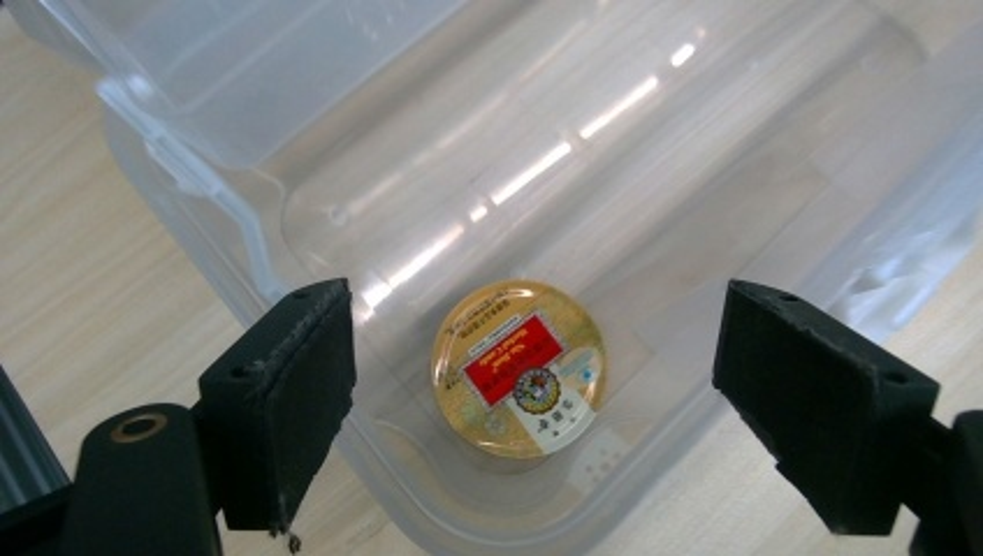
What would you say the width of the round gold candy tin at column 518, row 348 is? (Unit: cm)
6.6 cm
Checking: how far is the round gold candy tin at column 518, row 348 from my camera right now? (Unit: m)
0.199 m
